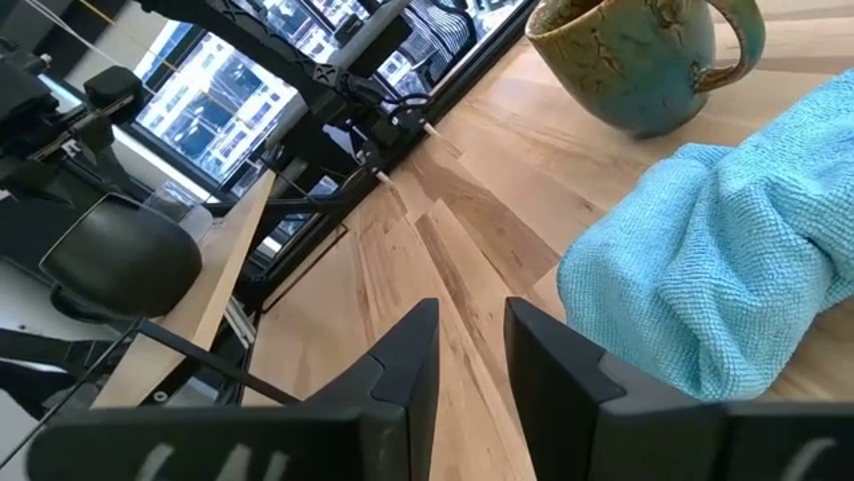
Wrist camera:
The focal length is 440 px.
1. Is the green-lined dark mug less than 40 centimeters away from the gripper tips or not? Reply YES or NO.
YES
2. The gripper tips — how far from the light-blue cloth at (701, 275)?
10.8 centimeters
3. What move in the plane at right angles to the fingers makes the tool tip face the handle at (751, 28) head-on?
Right 14.5 centimeters / up 8.0 centimeters
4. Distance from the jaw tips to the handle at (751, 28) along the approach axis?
13.9 centimeters
